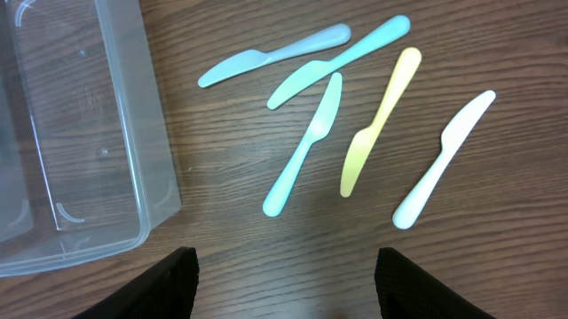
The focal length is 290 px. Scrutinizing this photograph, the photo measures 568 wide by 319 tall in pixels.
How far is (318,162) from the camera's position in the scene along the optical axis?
1.049 ft

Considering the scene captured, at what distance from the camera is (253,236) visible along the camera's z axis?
0.329 m

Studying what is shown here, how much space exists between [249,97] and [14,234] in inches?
13.26

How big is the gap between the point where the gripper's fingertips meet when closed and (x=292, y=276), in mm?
253

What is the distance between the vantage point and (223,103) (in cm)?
32.6

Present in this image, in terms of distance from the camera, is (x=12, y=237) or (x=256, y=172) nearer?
(x=256, y=172)

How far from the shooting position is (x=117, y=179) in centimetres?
33.8

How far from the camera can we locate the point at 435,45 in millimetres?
305

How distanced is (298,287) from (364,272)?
7.6 cm

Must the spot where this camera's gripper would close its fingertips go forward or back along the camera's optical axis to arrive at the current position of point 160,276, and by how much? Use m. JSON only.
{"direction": "back", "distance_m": 0.024}

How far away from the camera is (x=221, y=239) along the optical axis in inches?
13.07

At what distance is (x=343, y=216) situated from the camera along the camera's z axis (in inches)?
12.58

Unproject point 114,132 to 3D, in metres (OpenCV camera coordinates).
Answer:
(-0.196, -0.030, 0.337)

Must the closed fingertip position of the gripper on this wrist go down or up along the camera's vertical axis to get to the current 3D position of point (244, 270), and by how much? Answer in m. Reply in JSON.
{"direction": "down", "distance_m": 0.095}

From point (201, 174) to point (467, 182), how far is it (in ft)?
0.962

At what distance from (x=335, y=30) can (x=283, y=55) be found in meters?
0.061

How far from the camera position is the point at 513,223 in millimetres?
305

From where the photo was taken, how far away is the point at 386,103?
0.306m

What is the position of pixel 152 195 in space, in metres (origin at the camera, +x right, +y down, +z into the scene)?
(-0.117, 0.034, 0.259)

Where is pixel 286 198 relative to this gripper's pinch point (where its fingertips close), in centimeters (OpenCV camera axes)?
(0.6, 1.0, 22.5)

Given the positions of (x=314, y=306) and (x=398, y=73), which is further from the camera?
(x=314, y=306)

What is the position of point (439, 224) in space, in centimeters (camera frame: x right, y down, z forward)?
(17.2, 7.2, 31.2)

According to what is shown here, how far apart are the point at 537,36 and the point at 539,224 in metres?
0.197

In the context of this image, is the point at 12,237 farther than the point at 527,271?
Yes

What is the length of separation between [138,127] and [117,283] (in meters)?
0.213
